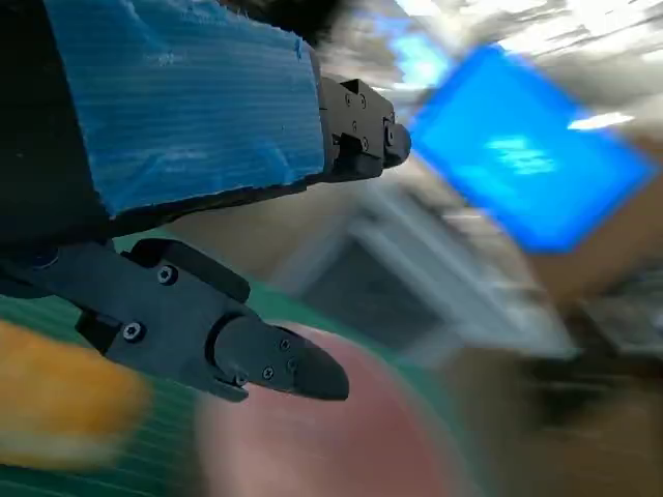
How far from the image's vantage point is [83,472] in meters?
0.217

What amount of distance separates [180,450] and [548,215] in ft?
3.748

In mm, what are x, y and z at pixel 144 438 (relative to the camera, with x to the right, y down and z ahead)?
(-116, 118, 252)

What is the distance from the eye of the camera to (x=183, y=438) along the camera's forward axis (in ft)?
0.884

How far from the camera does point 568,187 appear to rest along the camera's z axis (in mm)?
1107

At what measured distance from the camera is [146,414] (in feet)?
0.865

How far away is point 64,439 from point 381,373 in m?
0.220

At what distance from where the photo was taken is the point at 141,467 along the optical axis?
0.786 ft

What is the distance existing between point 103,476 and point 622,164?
1.298m

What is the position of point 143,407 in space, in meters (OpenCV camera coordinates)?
(-0.123, 0.103, 0.265)

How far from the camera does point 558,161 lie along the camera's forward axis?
43.18 inches

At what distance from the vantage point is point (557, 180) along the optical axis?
1107 millimetres

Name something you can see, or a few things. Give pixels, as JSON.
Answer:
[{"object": "bowl", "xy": [332, 445]}]

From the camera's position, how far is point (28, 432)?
206 millimetres
